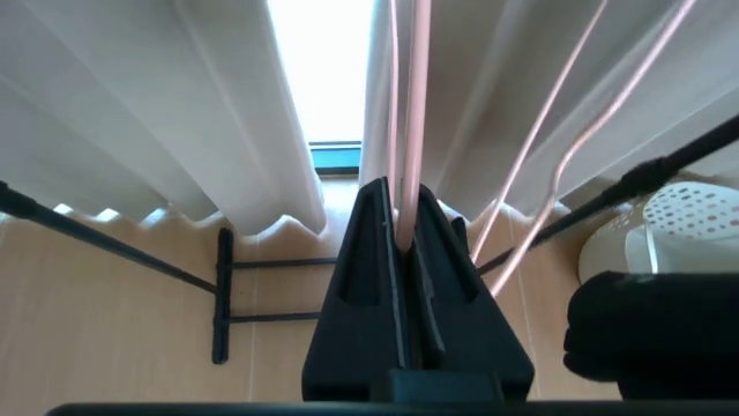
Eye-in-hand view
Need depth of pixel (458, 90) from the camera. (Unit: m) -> 0.617
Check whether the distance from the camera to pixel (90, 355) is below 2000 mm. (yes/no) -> yes
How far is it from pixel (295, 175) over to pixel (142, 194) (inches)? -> 20.6
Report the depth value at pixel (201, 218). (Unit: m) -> 1.194
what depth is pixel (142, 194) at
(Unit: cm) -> 106.0
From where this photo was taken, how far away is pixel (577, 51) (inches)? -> 20.4
